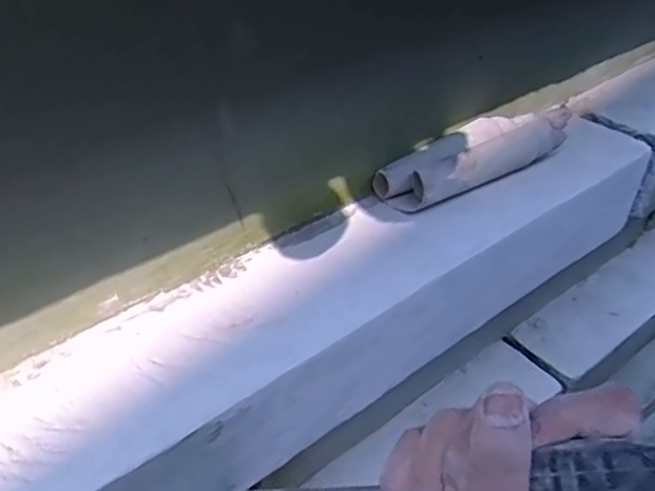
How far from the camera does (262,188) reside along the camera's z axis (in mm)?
370

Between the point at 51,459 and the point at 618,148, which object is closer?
the point at 51,459

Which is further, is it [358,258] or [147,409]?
[358,258]

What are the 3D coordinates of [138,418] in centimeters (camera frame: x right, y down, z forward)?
(-8.6, 7.9, 30.0)

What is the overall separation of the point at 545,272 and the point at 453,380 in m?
0.24

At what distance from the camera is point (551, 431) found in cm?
24.5

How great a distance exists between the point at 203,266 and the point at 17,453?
13.4cm

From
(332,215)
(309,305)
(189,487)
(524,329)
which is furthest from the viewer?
(524,329)

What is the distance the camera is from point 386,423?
630 millimetres

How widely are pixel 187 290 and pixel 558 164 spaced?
279mm

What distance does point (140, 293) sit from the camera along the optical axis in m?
0.35

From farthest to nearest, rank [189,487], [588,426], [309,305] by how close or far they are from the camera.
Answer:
[309,305], [189,487], [588,426]

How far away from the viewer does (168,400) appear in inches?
12.14

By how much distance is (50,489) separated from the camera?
0.27 m

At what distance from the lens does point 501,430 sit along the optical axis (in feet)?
0.78

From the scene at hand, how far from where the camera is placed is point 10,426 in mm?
296

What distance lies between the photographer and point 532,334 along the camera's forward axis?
728mm

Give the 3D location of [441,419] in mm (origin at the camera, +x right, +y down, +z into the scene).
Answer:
(46, 71, 269)

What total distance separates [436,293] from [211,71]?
0.17 metres

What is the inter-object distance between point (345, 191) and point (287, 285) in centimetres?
8.2

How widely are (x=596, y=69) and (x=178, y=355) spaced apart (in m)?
0.42

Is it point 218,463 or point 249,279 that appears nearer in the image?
point 218,463

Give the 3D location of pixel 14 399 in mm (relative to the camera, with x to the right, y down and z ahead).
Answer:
(-147, 73, 308)
